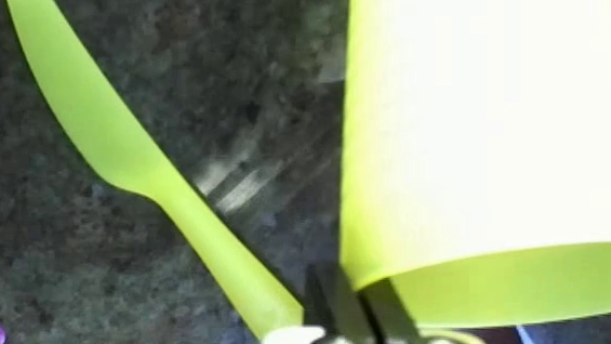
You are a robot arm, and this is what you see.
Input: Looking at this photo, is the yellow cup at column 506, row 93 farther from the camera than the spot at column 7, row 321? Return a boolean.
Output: false
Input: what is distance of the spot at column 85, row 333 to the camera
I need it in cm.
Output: 29
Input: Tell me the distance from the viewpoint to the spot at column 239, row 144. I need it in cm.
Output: 26
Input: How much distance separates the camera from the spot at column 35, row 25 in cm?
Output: 23
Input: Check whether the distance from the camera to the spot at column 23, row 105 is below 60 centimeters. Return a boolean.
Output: true
